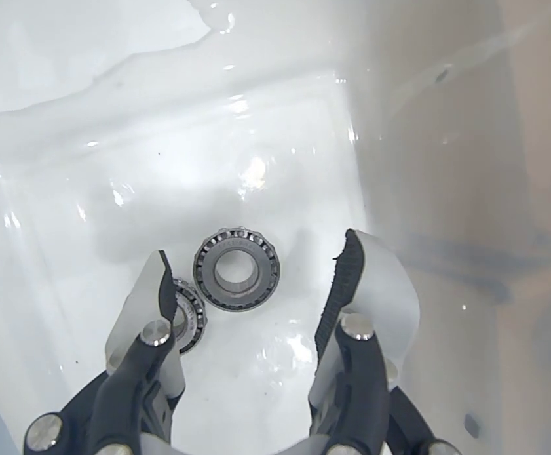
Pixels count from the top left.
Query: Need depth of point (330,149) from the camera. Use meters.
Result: The depth is 0.150 meters.
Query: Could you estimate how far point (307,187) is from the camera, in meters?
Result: I'd estimate 0.151 meters.
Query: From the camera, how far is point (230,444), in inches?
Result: 6.3 inches.
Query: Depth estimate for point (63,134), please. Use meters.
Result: 0.135 meters from the camera.
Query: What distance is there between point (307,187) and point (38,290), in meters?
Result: Somewhere around 0.140 meters.
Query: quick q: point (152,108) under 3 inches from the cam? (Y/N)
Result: N.
